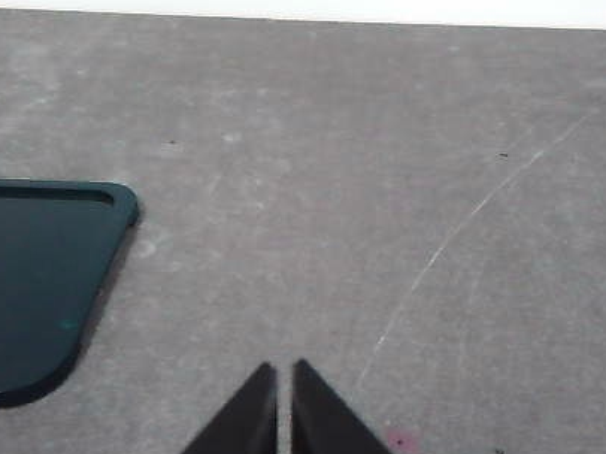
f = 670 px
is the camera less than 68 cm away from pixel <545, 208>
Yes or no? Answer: yes
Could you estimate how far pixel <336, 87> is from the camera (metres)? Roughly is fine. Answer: 0.54 m from the camera.
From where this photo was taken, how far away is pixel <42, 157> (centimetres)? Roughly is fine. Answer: I'd say 43 cm.
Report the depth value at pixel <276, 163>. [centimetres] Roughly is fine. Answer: Roughly 43 cm from the viewpoint.
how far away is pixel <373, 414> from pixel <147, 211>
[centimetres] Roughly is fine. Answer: About 18 cm, straight-line.
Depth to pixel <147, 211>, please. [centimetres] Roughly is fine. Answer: Somewhere near 38 cm.
